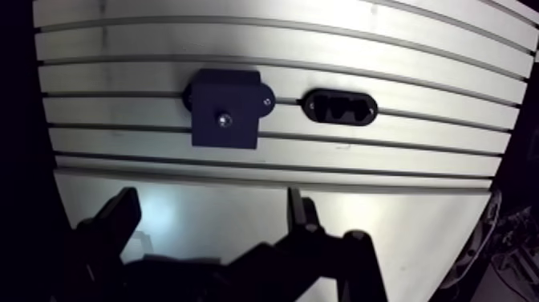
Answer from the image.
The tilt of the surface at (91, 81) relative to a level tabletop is 0°.
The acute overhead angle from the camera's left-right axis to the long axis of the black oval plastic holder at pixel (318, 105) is 4°.
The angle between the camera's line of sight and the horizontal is 64°.
